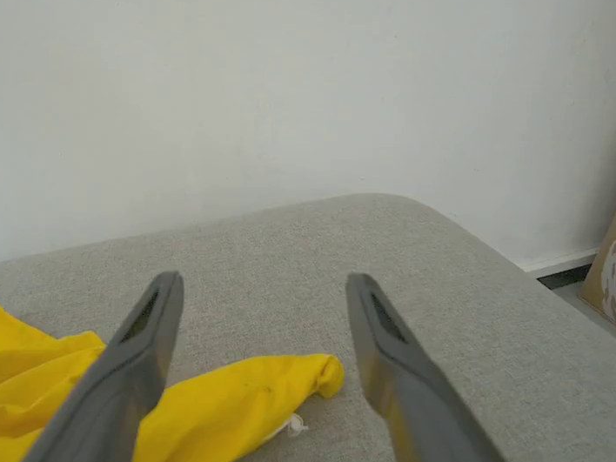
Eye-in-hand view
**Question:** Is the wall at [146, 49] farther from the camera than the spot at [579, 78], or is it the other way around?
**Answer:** The spot at [579, 78] is further.

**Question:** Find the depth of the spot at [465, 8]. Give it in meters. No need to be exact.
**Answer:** Around 0.49 meters.

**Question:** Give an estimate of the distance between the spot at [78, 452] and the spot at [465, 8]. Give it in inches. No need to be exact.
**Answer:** Best guess: 22 inches.

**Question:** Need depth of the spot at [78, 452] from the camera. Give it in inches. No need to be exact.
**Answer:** 2 inches, roughly.

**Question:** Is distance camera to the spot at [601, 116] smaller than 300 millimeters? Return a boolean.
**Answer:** false

